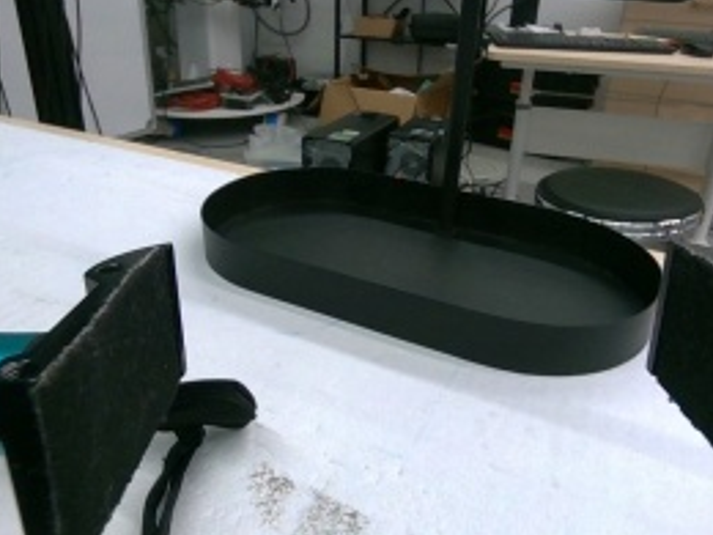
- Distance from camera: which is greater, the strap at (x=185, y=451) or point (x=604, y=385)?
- Point (x=604, y=385) is the more distant one.
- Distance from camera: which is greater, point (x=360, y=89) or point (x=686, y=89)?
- Point (x=360, y=89) is the more distant one.
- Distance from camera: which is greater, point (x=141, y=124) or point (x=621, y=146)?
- Point (x=141, y=124) is the more distant one.
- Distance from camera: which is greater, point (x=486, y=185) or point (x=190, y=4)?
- Point (x=190, y=4) is the more distant one.
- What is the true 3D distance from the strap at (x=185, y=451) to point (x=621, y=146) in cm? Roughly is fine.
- About 186 cm, straight-line.
